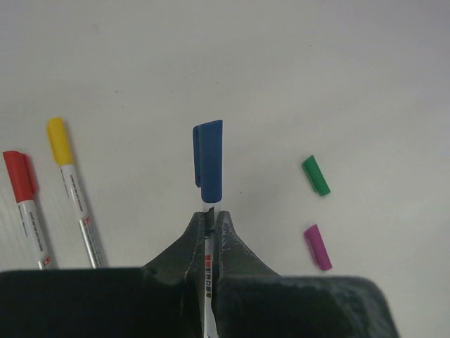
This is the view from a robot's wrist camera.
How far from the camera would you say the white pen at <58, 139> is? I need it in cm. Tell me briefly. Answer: The white pen at <58, 139> appears at a camera distance of 22.1 centimetres.
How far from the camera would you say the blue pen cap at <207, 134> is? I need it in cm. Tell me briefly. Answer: The blue pen cap at <207, 134> appears at a camera distance of 13.2 centimetres.
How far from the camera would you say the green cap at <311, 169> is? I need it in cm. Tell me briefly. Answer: The green cap at <311, 169> appears at a camera distance of 27.3 centimetres.
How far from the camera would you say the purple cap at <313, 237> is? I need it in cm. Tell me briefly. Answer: The purple cap at <313, 237> appears at a camera distance of 25.5 centimetres.
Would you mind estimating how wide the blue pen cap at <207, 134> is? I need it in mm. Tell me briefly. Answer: The breadth of the blue pen cap at <207, 134> is about 14 millimetres.
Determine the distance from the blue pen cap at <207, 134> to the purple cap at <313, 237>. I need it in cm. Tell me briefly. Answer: Straight-line distance, the blue pen cap at <207, 134> to the purple cap at <313, 237>: 17.1 centimetres.
